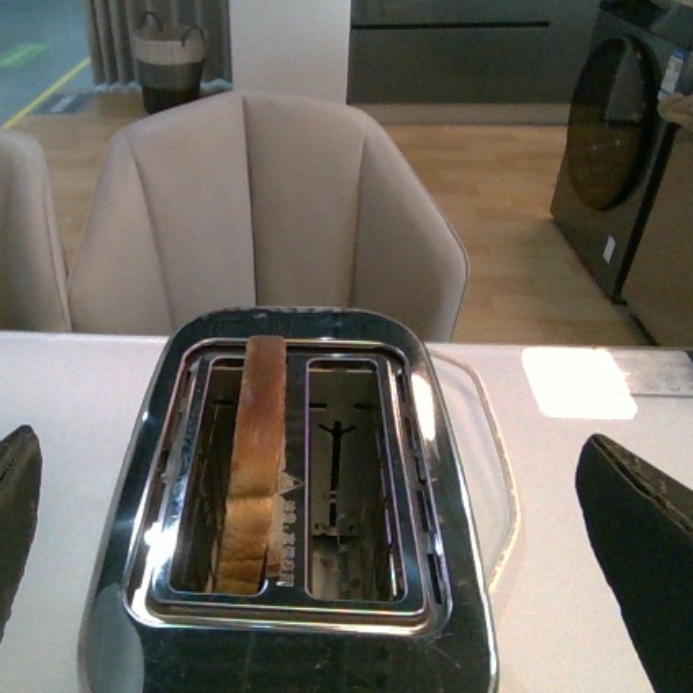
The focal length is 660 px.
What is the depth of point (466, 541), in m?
0.259
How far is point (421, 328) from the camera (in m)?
0.866
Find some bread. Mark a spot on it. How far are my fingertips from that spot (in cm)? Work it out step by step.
Where the fingertips would meet: pixel (305, 454), depth ≈ 10.0 cm
Bread: pixel (254, 456), depth ≈ 25.0 cm
Ahead = object depth - fingertip depth = 25.0 - 10.0 = 15.0 cm
Right of the fingertips ≈ -0.8 cm
Down from the fingertips ≈ 3.5 cm
Distance = √(ahead² + right² + down²) = √(15.0² + (-0.8)² + 3.5²) = 15.4 cm
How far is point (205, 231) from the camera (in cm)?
86.3
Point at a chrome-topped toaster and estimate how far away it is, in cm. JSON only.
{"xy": [295, 628], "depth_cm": 22.8}
